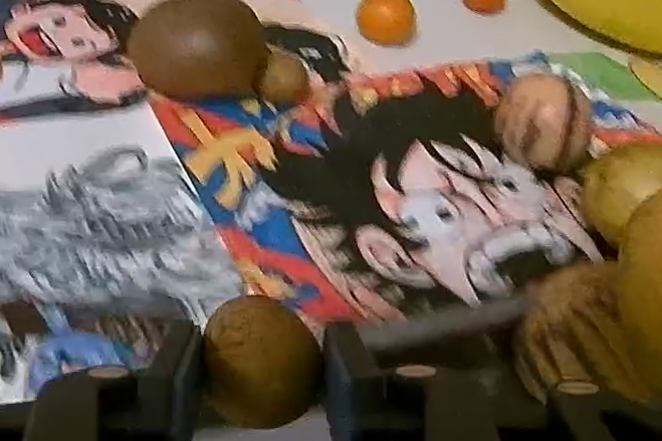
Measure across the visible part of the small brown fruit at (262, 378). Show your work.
Physical size ≈ 2.6 cm
Endpoints: (262, 294), (262, 429)
Size in the image = 429 - 294 = 135 px
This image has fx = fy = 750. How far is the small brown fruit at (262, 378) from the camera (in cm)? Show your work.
Distance from the camera = focal length · physical size / size in the image = 750 · 2.6 / 135 = 14.4 cm
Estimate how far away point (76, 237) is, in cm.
28.0
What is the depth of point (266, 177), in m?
0.331
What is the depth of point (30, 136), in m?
0.327
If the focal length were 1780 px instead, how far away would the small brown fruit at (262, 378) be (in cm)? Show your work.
Distance from the camera = focal length · physical size / size in the image = 1780 · 2.6 / 135 = 34.3 cm
